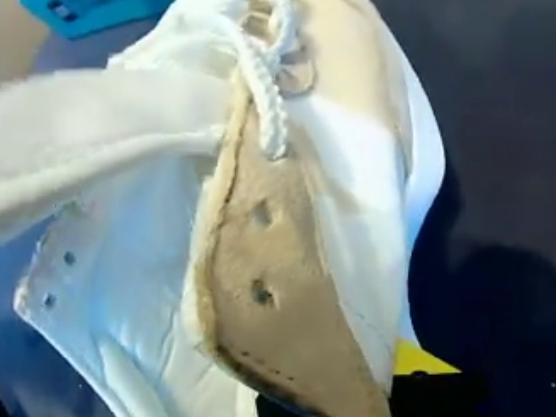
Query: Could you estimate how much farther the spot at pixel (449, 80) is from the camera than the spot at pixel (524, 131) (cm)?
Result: 2.9
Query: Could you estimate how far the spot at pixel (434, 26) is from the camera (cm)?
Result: 21.1
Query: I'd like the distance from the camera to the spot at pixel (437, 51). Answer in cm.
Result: 20.6
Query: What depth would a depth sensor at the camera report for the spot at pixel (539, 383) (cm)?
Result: 13.7
